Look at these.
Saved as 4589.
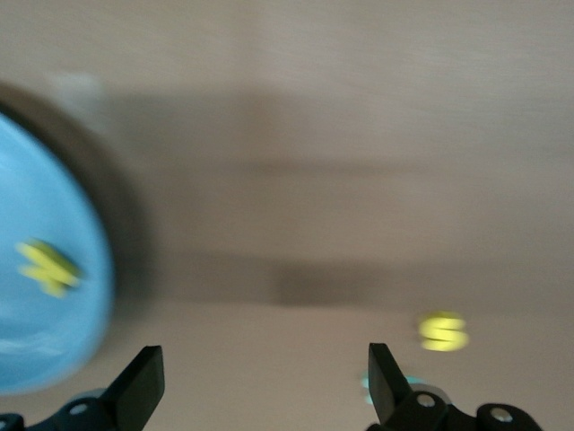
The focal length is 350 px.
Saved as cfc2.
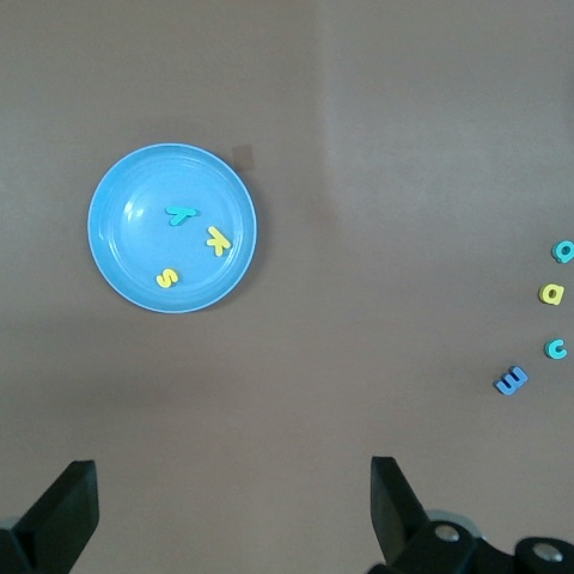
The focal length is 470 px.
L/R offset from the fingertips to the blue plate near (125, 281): Left by 16.2 centimetres.
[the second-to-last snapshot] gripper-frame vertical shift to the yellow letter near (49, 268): Up by 2.9 centimetres.
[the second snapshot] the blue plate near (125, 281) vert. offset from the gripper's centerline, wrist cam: Up by 4.0 centimetres.
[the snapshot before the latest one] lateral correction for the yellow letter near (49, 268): Left.
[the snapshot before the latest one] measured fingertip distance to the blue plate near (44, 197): 15.4 centimetres.
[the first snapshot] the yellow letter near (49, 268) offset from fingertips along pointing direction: 4.8 centimetres.
